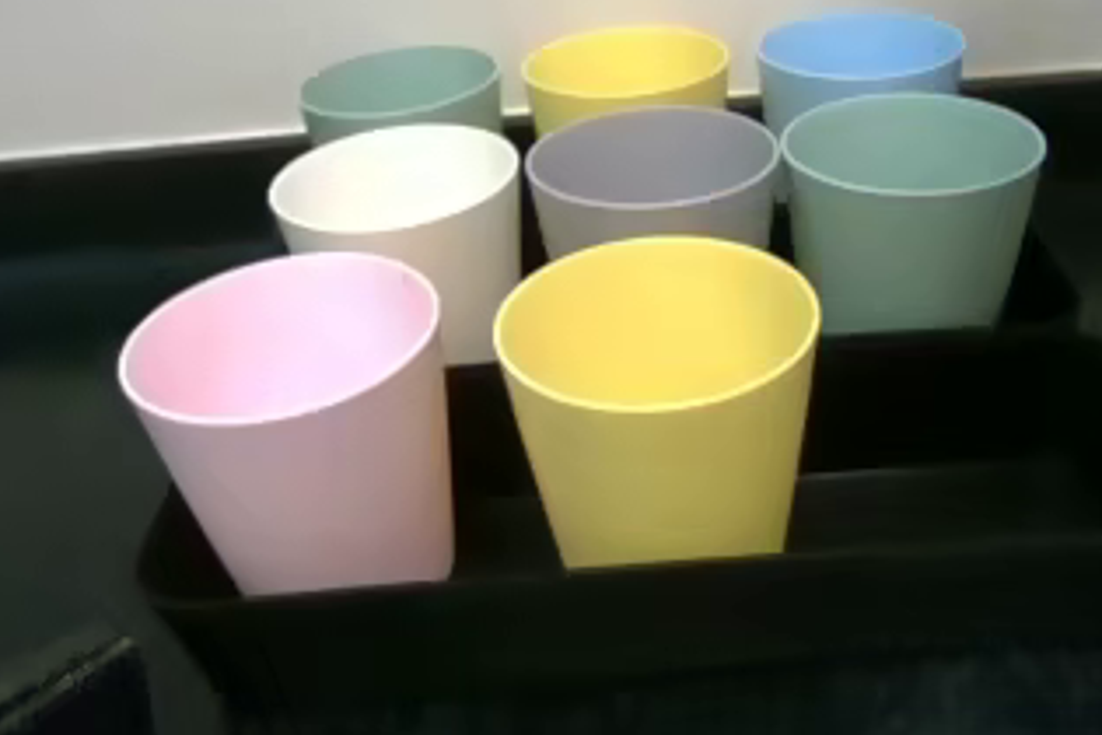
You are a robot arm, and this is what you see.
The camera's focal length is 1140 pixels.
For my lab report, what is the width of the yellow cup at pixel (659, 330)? roughly 6.2 cm
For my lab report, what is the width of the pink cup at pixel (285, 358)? roughly 6.3 cm
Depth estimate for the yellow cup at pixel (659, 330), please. roughly 28.5 cm
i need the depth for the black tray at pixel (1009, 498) roughly 32.5 cm
